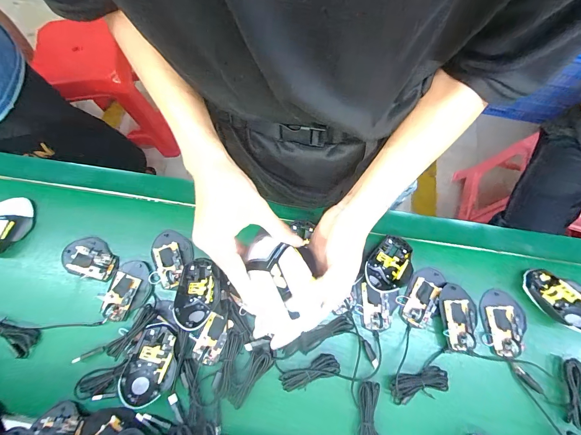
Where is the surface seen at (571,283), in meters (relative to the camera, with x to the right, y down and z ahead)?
(0.483, 0.113, 0.506)

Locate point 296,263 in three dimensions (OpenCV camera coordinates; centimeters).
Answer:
(0.6, 4.7, 30.2)

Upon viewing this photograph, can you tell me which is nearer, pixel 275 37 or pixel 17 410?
pixel 275 37

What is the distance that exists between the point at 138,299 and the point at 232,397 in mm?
235

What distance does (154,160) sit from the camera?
1297 millimetres

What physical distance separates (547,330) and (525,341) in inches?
1.98

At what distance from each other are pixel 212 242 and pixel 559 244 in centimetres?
64.4

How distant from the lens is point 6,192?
0.574m

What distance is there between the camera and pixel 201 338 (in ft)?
1.638

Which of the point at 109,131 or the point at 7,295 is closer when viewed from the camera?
the point at 7,295

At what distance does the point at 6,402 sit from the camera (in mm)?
477

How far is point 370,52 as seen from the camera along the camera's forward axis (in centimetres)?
23.4

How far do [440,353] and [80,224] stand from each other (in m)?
0.703

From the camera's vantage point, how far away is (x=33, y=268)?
551mm

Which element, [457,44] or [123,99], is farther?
[123,99]

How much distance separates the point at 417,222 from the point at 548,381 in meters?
0.325

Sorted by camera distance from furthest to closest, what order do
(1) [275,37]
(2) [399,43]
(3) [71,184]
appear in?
(3) [71,184], (2) [399,43], (1) [275,37]

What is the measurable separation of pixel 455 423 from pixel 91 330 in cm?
62.6

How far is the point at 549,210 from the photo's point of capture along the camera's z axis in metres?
0.675

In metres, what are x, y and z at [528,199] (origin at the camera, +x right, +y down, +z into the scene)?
(0.570, -0.043, 0.706)

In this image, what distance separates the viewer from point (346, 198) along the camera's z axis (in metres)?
0.334

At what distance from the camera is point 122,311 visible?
1.693 feet

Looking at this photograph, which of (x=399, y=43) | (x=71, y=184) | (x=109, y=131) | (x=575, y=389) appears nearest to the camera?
(x=399, y=43)
